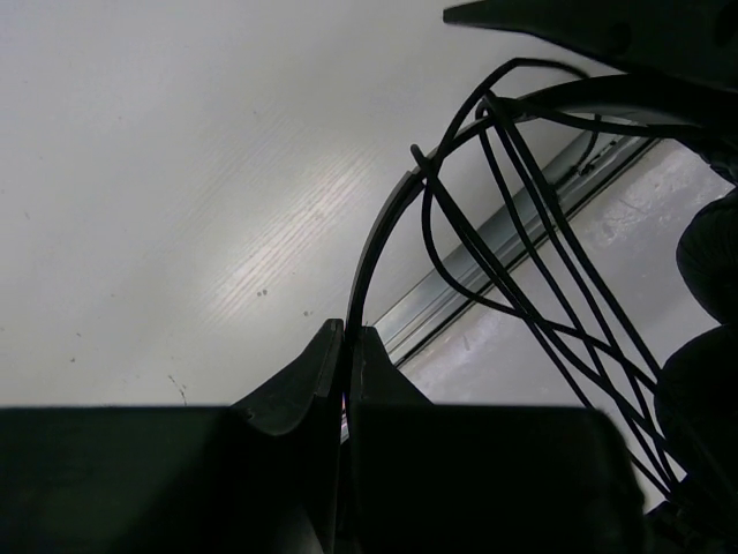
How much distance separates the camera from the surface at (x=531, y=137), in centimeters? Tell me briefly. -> Along the camera's viewing axis, the surface at (x=531, y=137) is 34.2cm out.
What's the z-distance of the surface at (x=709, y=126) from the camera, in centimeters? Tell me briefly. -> The distance between the lens and the surface at (x=709, y=126) is 11.2cm.
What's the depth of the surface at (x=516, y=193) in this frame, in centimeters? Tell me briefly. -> The z-distance from the camera to the surface at (x=516, y=193) is 35.2cm.
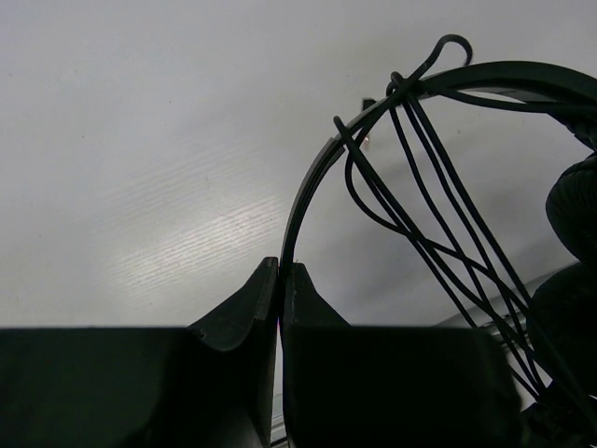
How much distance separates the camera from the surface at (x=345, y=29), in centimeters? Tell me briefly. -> Along the camera's viewing axis, the surface at (x=345, y=29) is 29.9cm out.
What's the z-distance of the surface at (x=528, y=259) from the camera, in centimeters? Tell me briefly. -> The distance between the lens and the surface at (x=528, y=259) is 29.7cm.
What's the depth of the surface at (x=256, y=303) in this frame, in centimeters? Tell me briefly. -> The z-distance from the camera to the surface at (x=256, y=303) is 9.8cm.
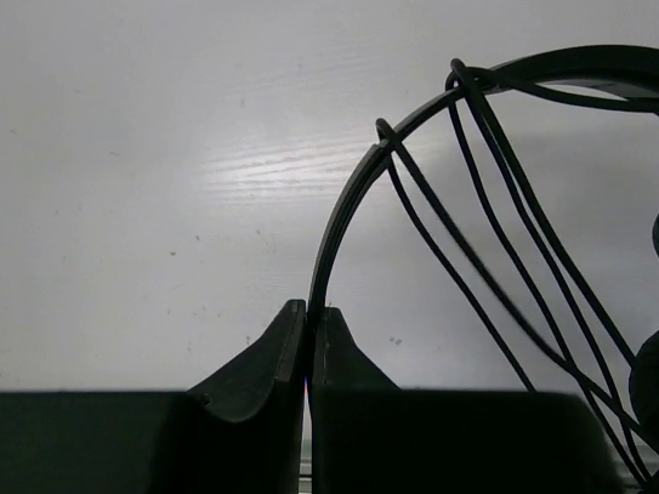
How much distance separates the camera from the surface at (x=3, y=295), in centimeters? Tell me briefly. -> Along the camera's viewing axis, the surface at (x=3, y=295) is 42.2cm out.
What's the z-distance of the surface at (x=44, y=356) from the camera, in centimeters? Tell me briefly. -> The distance between the lens and the surface at (x=44, y=356) is 42.3cm.
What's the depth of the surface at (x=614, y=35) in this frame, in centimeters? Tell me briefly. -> The z-distance from the camera to the surface at (x=614, y=35) is 30.0cm.
